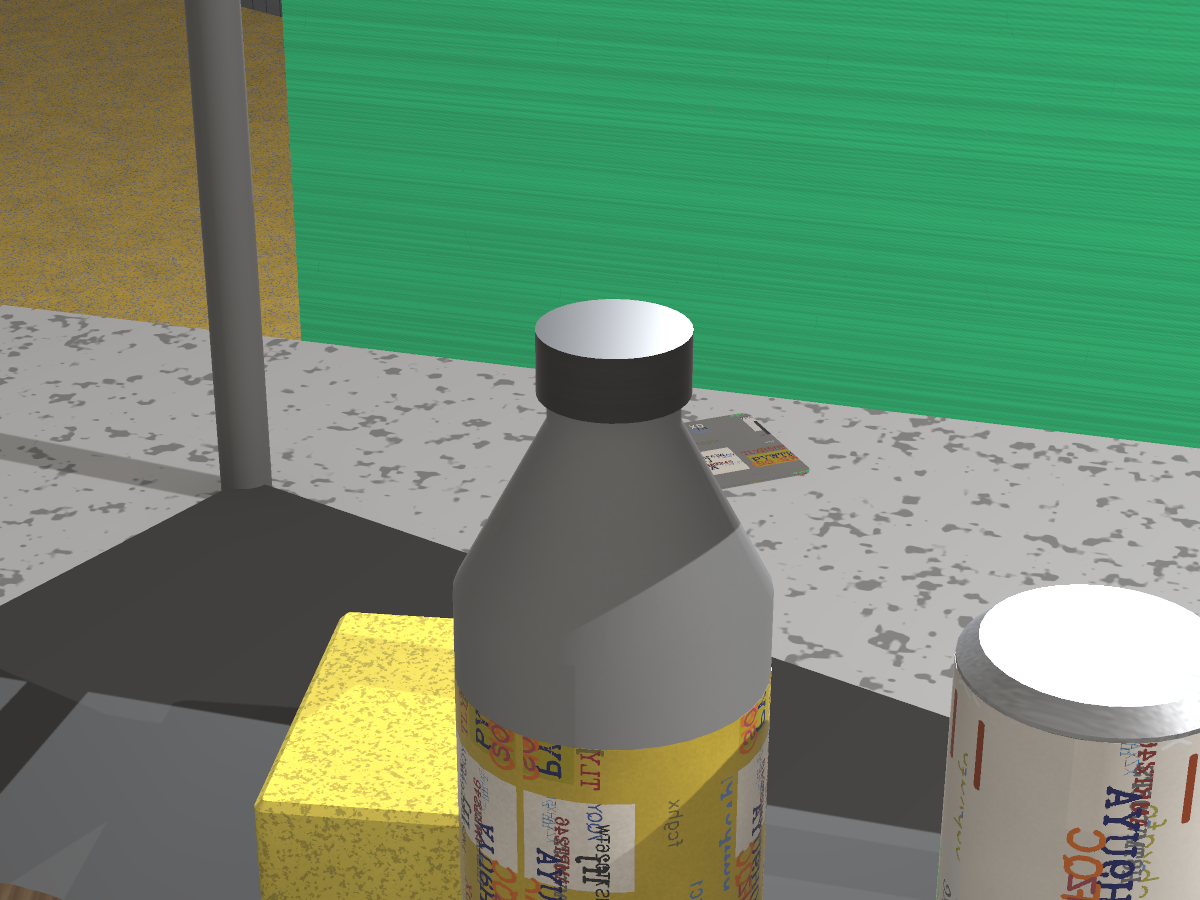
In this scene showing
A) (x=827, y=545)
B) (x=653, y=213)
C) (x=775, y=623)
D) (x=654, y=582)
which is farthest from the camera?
(x=653, y=213)

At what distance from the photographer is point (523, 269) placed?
1.240 metres

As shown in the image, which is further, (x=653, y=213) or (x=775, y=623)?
(x=653, y=213)

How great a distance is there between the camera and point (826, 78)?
45.21 inches

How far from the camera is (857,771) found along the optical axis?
632mm

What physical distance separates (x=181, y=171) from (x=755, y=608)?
333.6cm

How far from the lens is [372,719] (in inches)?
22.98

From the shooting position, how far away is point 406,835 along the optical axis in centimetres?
54.8

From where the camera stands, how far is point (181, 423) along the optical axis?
85.2 centimetres

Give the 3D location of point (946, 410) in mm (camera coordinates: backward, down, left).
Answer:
(-1203, -20, -179)

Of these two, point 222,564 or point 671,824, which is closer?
point 671,824

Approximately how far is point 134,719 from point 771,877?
0.190 meters

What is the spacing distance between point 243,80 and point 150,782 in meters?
0.233

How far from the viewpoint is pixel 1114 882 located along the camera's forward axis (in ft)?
1.374

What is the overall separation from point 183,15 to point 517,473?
4259 mm

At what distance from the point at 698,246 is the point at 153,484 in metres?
0.464

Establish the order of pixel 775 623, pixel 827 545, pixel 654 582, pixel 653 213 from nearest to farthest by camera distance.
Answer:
pixel 654 582, pixel 775 623, pixel 827 545, pixel 653 213

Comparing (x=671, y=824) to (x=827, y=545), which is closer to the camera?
(x=671, y=824)

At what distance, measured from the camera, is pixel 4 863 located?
593 mm

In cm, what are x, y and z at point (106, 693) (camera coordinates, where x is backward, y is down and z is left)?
(-66.9, 7.0, 14.2)

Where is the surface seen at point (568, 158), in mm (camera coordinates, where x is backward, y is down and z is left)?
(-1206, -151, 16)

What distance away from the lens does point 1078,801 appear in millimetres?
413

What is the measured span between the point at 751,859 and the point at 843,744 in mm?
176
